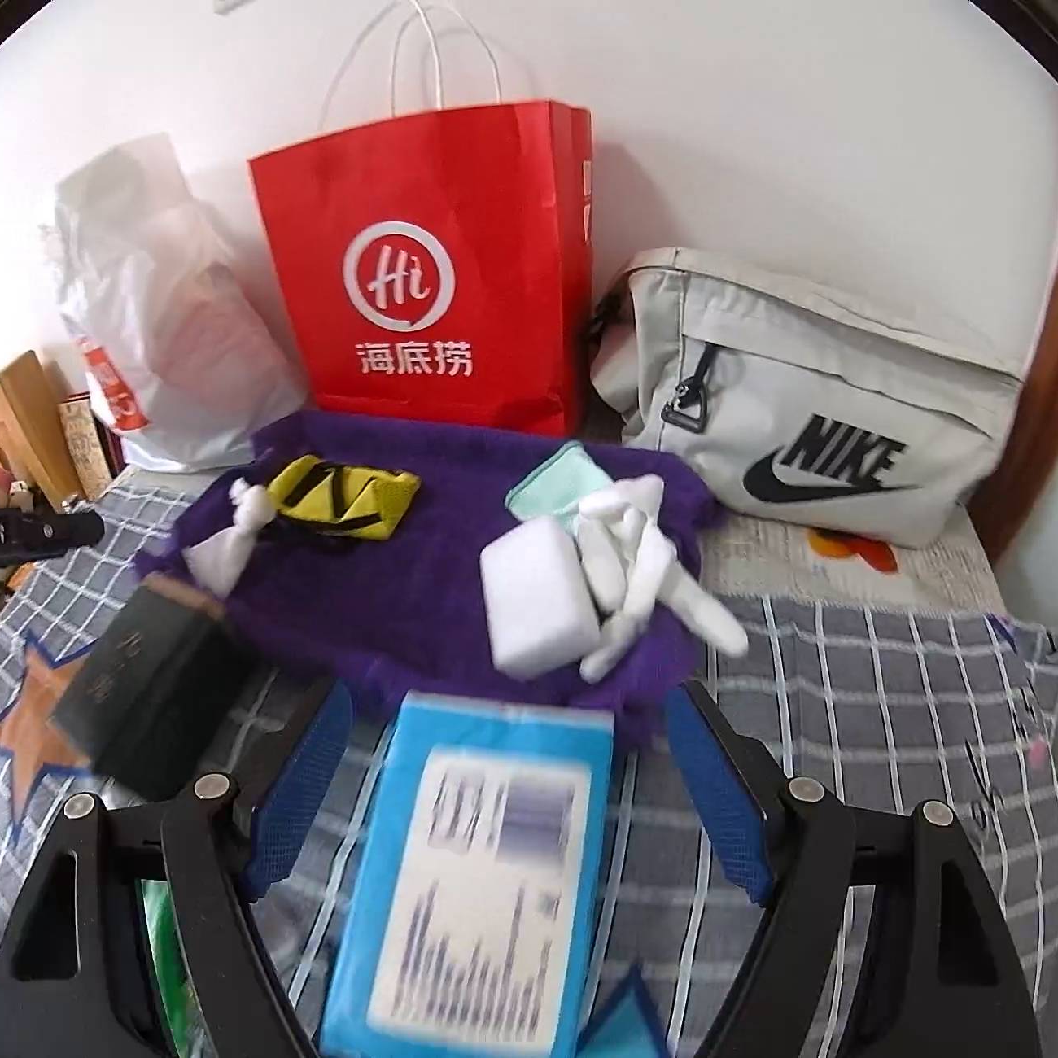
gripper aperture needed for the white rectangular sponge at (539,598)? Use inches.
roughly 2 inches
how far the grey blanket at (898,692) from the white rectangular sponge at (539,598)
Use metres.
roughly 0.24 metres
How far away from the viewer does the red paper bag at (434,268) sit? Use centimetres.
roughly 29 centimetres
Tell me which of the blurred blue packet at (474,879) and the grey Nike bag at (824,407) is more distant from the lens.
the grey Nike bag
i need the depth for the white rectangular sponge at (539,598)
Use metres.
roughly 0.25 metres
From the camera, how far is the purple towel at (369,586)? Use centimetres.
roughly 31 centimetres
